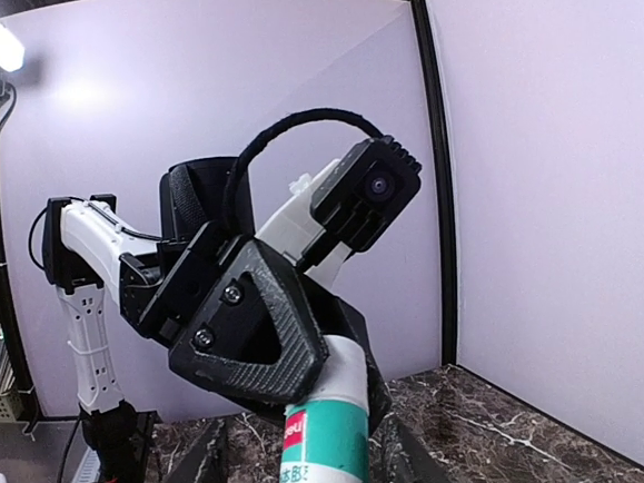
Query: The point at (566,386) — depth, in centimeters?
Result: The depth is 57.1 centimeters.
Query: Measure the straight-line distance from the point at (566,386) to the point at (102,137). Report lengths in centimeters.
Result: Around 100.8 centimeters, point to point.
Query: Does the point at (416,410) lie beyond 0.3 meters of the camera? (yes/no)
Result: Yes
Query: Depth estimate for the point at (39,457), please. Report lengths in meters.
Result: Maybe 0.495 meters.
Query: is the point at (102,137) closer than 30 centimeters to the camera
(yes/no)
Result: No
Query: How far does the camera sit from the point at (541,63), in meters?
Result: It's 0.559 meters away.
